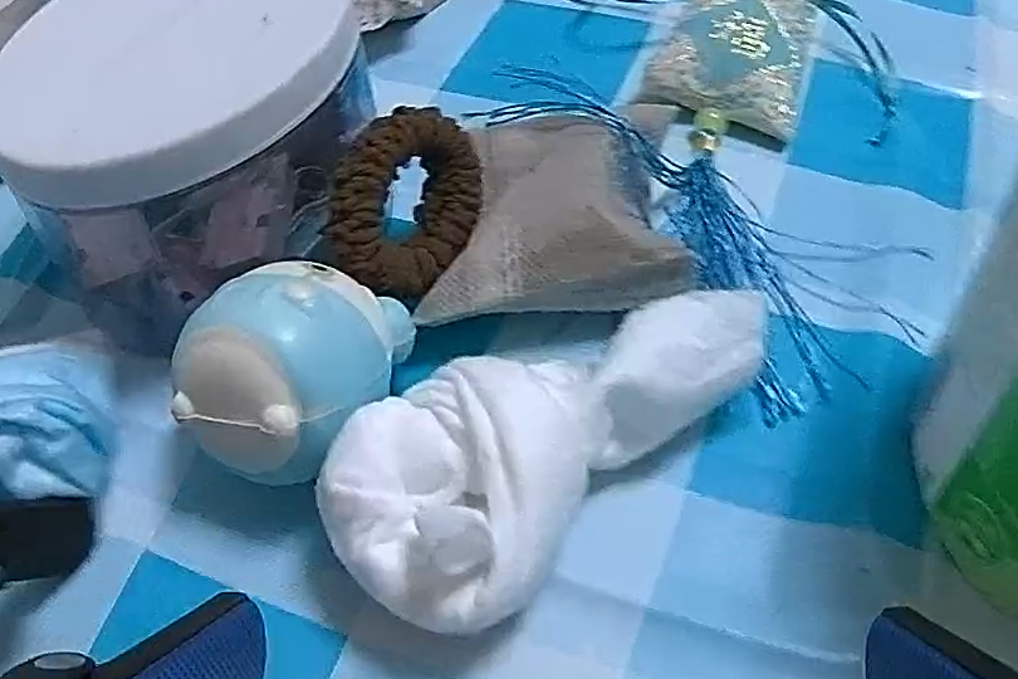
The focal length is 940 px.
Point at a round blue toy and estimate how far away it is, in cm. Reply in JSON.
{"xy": [289, 343], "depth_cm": 17.5}
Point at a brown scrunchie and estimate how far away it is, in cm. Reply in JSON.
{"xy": [401, 270], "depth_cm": 21.2}
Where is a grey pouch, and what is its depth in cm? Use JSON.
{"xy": [562, 235], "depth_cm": 21.3}
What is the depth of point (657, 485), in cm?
20.3
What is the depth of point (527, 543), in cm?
16.8
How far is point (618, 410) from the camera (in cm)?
18.8
